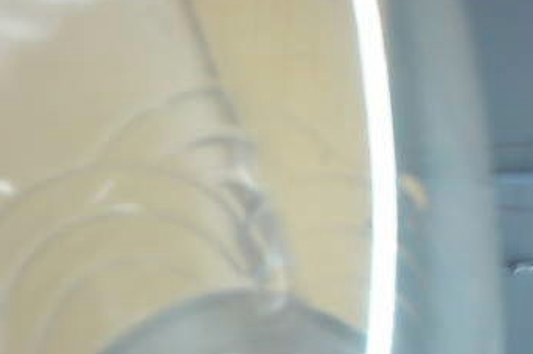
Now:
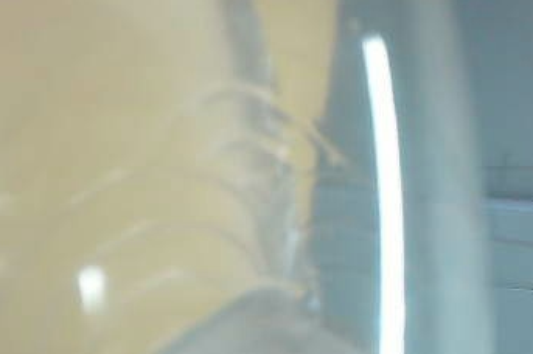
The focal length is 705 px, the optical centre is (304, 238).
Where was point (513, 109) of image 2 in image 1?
out of view
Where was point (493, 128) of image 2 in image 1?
out of view
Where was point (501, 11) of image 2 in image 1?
out of view
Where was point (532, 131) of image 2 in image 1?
out of view
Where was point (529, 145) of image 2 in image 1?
out of view
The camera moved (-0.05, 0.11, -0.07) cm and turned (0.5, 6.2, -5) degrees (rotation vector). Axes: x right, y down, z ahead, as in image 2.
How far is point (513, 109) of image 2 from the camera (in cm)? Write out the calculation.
In image 1: out of view, so can't triangulate
Estimated depth ≈ 164.2 cm
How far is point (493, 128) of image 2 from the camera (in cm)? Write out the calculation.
In image 1: out of view, so can't triangulate
Estimated depth ≈ 165.3 cm
